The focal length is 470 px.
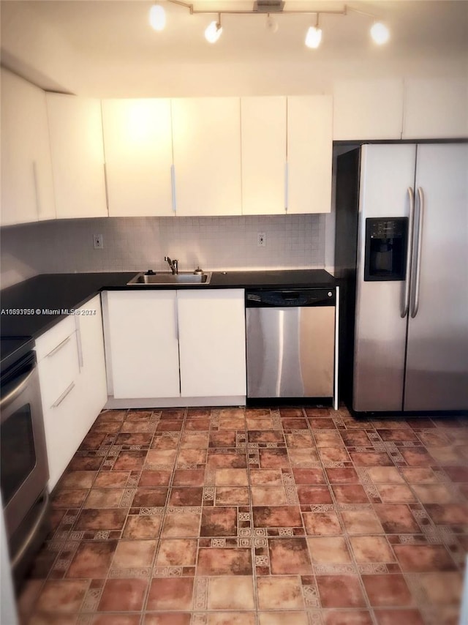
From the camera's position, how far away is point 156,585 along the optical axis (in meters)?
1.58

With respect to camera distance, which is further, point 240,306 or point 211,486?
point 240,306

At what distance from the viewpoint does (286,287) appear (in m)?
2.73

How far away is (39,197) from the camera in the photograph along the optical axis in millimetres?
2330

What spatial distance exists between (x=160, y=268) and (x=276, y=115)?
1.20m

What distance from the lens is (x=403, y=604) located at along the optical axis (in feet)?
4.81

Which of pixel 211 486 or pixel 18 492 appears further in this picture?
pixel 211 486

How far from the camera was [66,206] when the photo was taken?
263 centimetres

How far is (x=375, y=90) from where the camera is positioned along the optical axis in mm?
2652

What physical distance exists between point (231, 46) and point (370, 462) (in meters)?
2.29

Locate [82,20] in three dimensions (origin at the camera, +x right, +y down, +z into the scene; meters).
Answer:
(-0.69, -1.33, 2.15)

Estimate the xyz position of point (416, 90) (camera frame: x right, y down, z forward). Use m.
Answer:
(1.02, -1.24, 2.64)

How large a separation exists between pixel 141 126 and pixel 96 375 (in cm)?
144

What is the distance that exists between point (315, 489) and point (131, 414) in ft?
4.15

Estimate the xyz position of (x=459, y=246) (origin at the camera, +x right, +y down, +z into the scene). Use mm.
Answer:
(1196, -351, 2504)

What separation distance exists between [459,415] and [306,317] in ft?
3.34

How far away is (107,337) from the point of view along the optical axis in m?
2.78

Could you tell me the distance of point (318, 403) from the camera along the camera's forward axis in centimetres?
294

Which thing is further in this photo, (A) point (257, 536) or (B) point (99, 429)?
(B) point (99, 429)

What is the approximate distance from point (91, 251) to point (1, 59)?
6.05ft

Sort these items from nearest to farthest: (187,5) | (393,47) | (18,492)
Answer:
(18,492)
(187,5)
(393,47)

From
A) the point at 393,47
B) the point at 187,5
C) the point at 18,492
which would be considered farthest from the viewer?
the point at 393,47

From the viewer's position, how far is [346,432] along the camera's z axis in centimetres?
259
